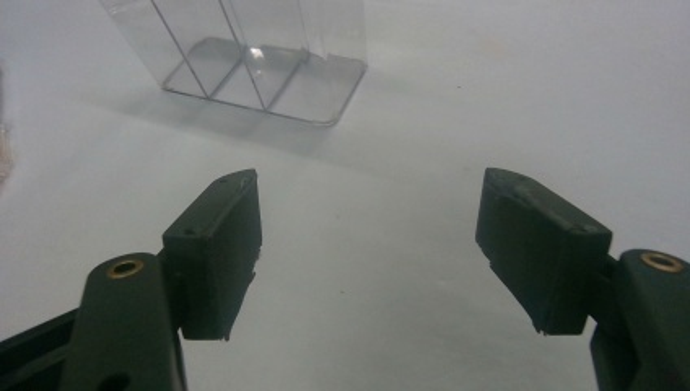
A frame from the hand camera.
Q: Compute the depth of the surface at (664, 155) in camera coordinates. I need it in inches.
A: 6.5 in
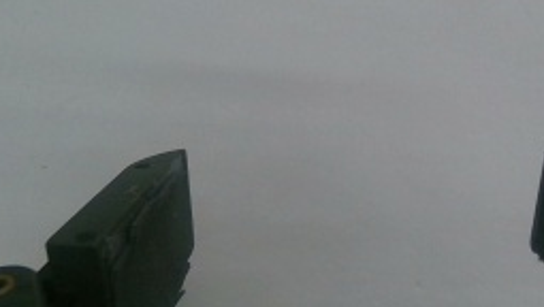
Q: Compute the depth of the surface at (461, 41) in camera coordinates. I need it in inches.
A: 7.6 in
